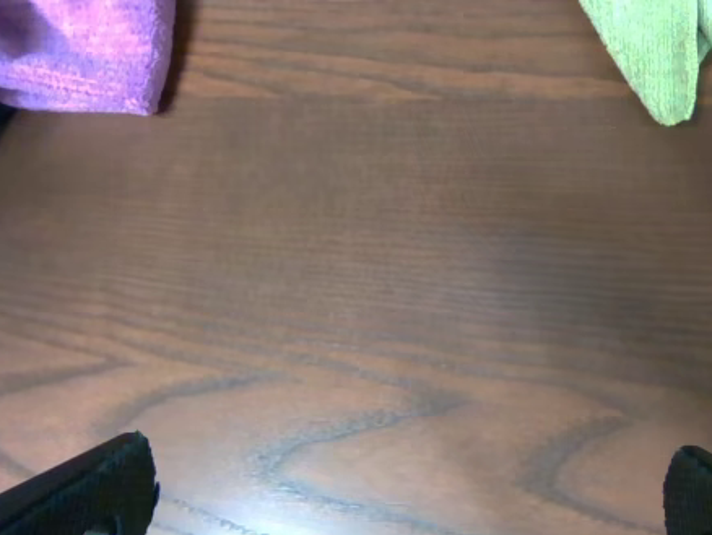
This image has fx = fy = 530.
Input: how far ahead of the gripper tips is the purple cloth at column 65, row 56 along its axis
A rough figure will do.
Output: About 29 cm
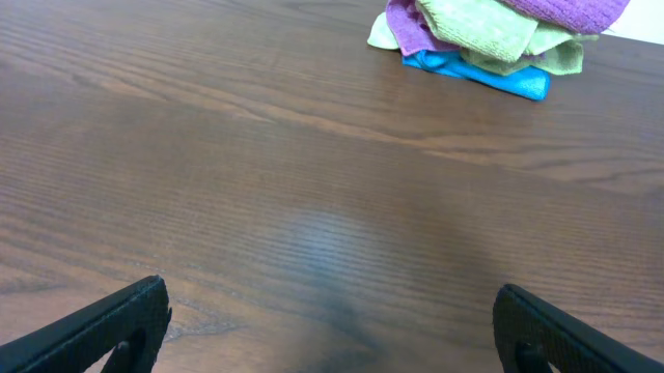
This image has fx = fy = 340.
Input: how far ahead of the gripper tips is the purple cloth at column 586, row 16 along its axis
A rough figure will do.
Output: About 28 cm
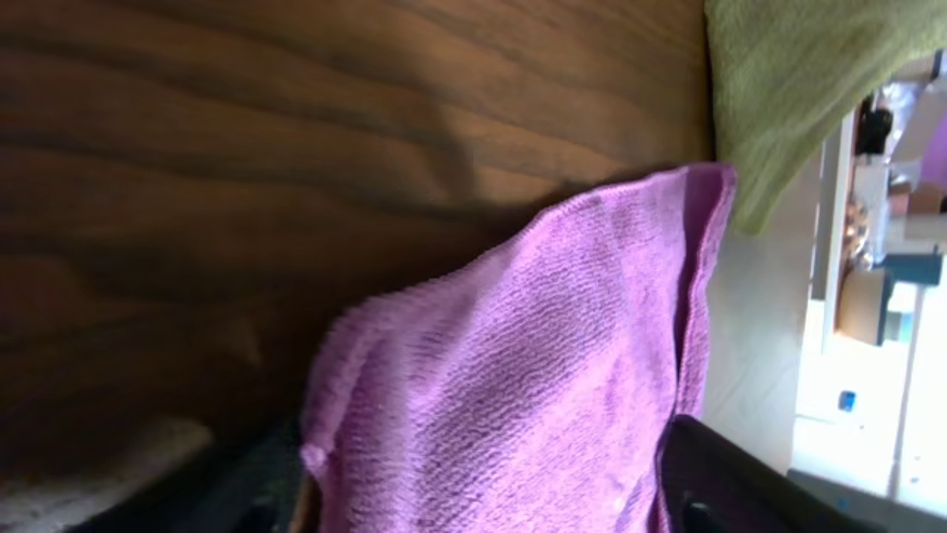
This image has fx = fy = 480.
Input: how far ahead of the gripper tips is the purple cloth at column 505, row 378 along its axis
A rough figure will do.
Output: About 3 cm
